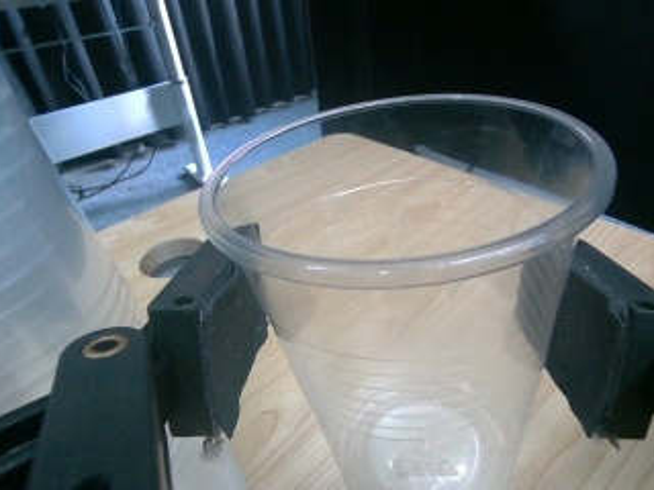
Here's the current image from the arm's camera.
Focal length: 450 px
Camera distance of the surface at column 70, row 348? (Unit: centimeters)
7.8 centimeters.
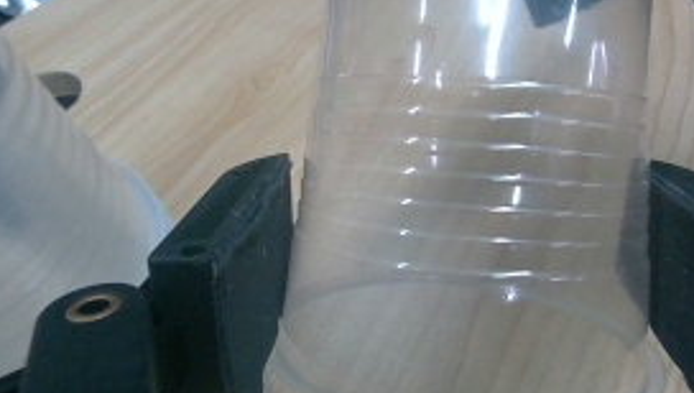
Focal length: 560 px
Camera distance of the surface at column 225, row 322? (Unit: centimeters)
7.4 centimeters.
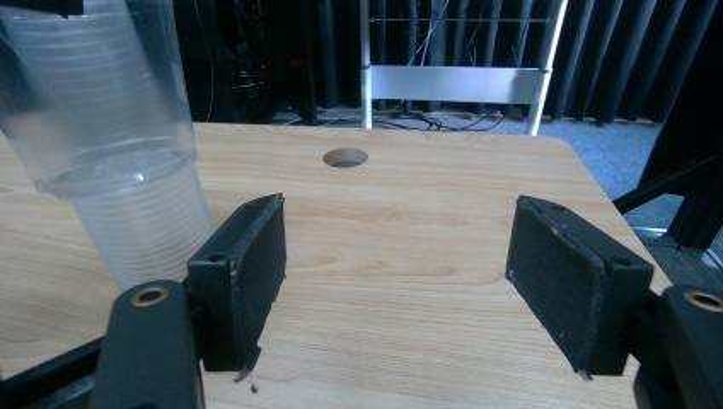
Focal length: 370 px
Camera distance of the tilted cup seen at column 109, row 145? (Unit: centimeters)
18.9 centimeters.
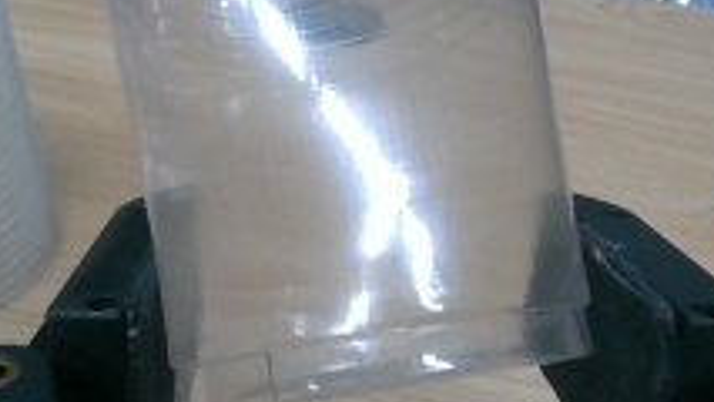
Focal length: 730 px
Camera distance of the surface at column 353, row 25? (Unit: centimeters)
6.9 centimeters.
